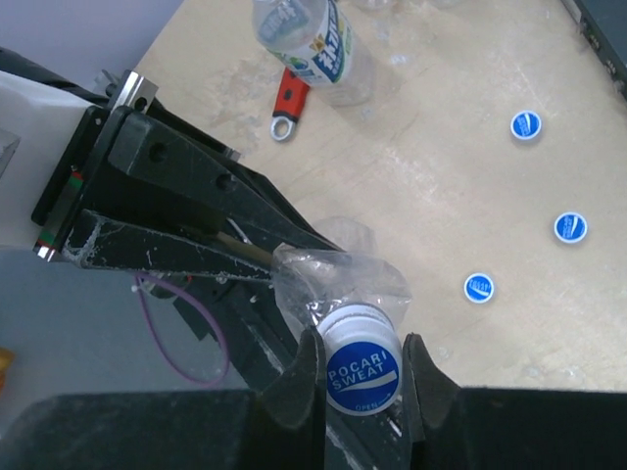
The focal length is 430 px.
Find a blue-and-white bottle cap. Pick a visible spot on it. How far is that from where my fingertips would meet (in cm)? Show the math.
Where the fingertips would meet: pixel (368, 345), depth ≈ 14.6 cm
Blue-and-white bottle cap: pixel (570, 224), depth ≈ 39.8 cm
Ahead = object depth − fingertip depth = 39.8 − 14.6 = 25.2 cm
Right of the fingertips ≈ 18.6 cm
Down from the fingertips ≈ -5.1 cm
Straight-line distance = √(ahead² + right² + down²) = √(25.2² + 18.6² + (-5.1)²) = 31.7 cm
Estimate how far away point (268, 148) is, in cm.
53.5
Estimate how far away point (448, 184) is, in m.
0.455
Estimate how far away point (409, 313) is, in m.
0.458
